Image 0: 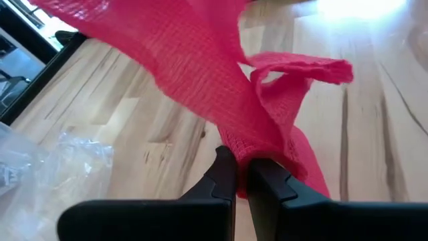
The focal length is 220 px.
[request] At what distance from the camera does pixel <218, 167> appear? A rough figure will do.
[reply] About 8cm
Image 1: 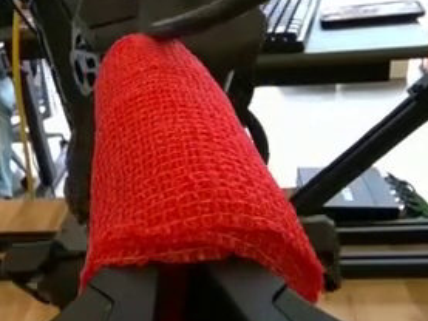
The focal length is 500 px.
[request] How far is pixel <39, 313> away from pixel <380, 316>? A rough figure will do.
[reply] About 35cm
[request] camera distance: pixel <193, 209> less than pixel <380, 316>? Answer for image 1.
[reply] Yep
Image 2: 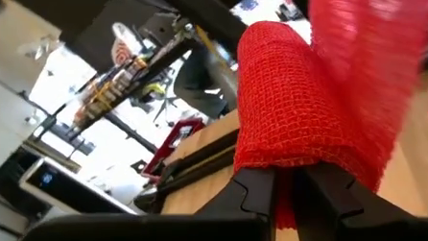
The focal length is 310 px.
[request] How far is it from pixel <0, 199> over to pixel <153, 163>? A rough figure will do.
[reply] About 297cm
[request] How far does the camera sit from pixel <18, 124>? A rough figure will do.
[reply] About 429cm
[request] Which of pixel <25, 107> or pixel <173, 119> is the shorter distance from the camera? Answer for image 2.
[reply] Pixel <173, 119>
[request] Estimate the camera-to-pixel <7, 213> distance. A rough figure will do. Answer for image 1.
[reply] About 69cm
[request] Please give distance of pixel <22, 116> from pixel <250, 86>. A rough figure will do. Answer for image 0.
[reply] About 54cm
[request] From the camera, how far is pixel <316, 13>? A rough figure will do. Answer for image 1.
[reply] About 99cm
